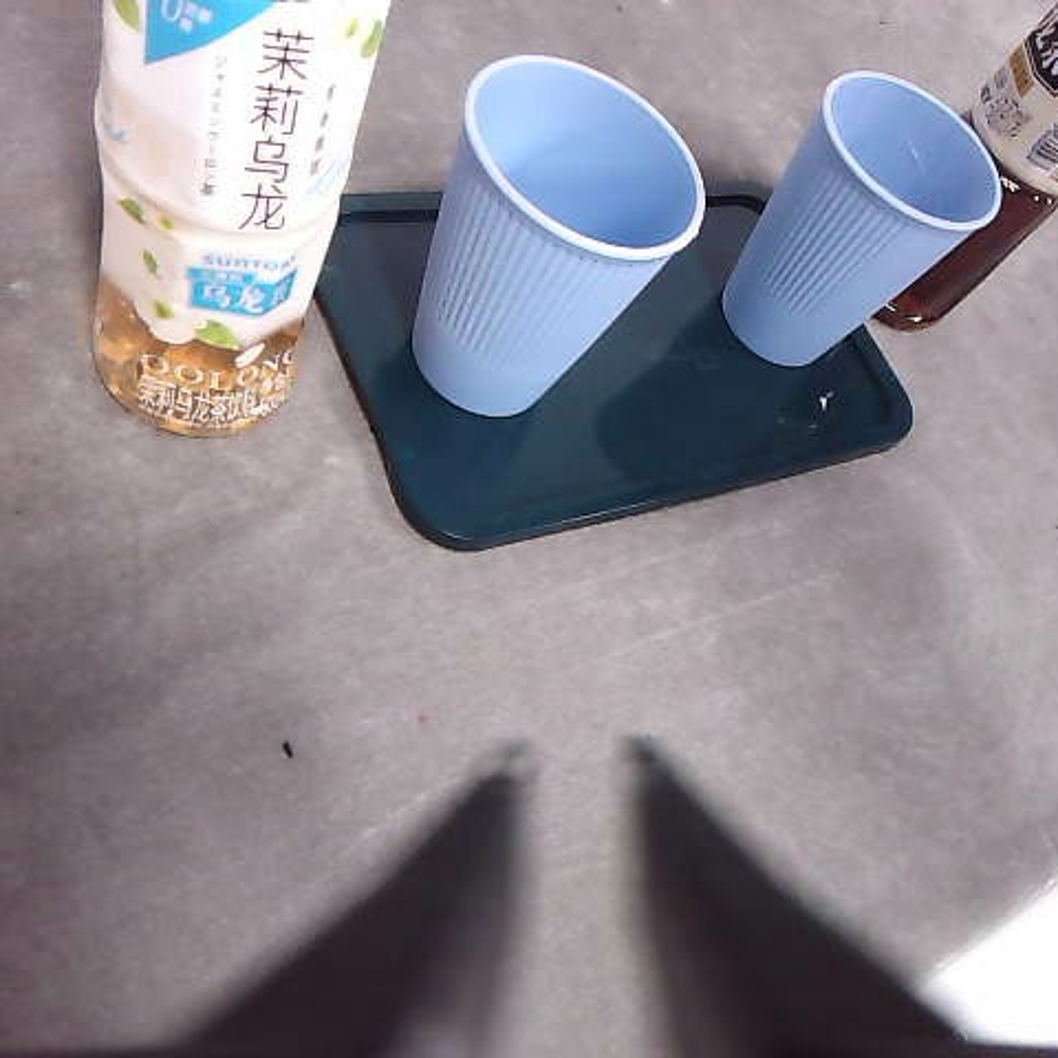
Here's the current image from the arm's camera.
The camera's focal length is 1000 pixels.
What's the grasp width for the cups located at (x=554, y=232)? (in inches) Maybe 3 in.
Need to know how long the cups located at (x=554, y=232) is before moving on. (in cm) That's around 12 cm.
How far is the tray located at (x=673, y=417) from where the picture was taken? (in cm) I'd say 43 cm.
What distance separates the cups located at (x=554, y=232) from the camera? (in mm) Its depth is about 294 mm.
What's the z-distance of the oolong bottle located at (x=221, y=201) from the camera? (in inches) Close to 10 in.
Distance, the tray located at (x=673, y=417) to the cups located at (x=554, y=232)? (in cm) About 15 cm apart.
